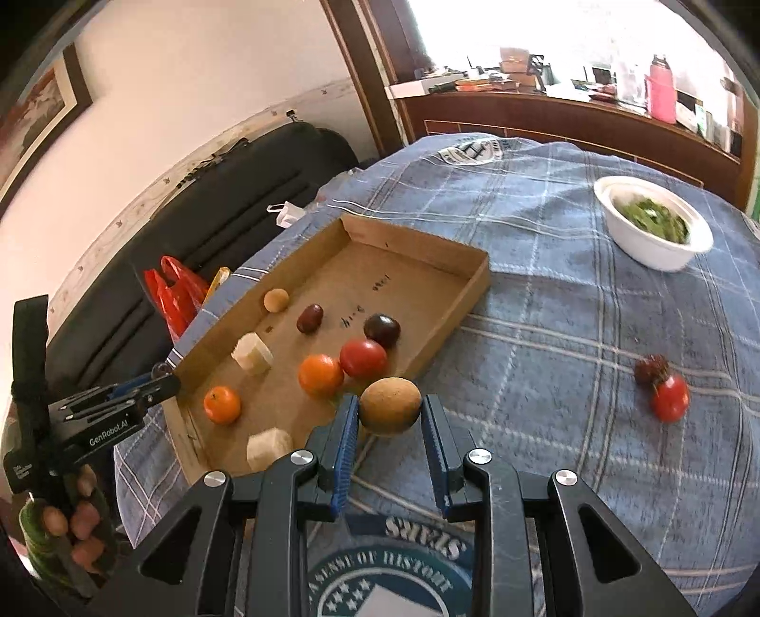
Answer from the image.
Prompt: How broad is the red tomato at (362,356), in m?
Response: 0.035 m or so.

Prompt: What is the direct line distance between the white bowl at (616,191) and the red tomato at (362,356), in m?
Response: It's about 0.332 m.

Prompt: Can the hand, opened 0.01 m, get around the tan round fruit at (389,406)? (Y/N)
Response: N

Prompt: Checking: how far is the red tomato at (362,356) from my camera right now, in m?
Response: Close to 0.208 m.

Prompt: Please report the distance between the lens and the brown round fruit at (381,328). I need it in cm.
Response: The depth is 22.7 cm.

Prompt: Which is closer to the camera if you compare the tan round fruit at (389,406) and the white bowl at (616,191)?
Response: Closer: the tan round fruit

